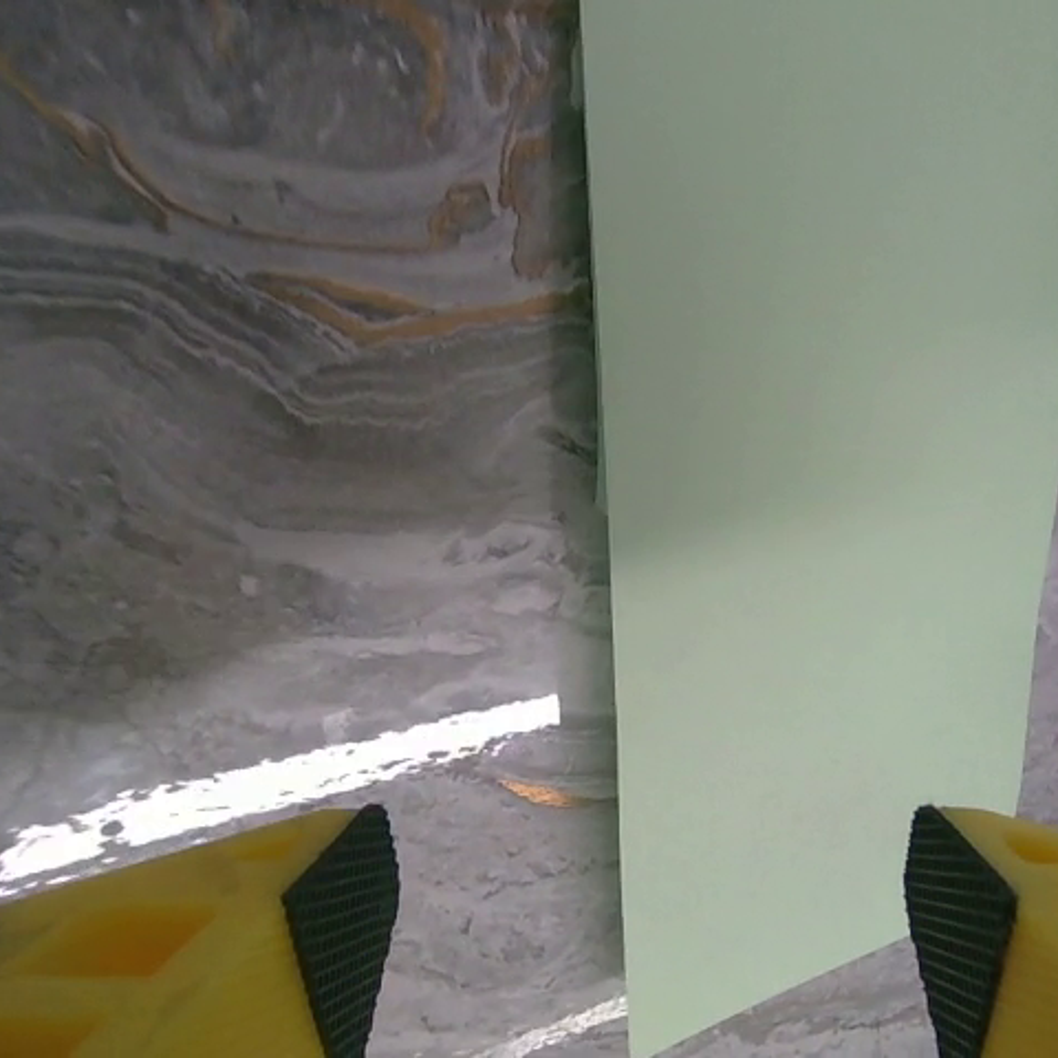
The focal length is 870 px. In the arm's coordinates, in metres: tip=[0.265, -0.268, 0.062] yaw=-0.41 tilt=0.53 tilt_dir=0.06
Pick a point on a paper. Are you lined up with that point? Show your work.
Paper: pixel (838, 441)
Going straight down, the gripper lands at: (507, 697)
Error right in the picture ≈ 0.061 m
Error up in the picture ≈ 0.036 m
Picture right, in the arm's axes = (cos(yaw), sin(yaw)) = (cos(-0.41), sin(-0.41)) = (0.917, -0.399)
Picture up, in the arm's axes = (-sin(yaw), cos(yaw)) = (0.399, 0.917)
Move = error right × picture right + error up × picture up = 0.061 × (0.917, -0.399) + 0.036 × (0.399, 0.917) = (0.070, 0.009) m
New position = tip + move = (0.265, -0.268) + (0.070, 0.009) = (0.335, -0.259) m
Length of the move = √(0.070² + 0.009²) = 0.071 m
Lined up (within 0.02 m)? 0.071 ≥ 0.02, so no
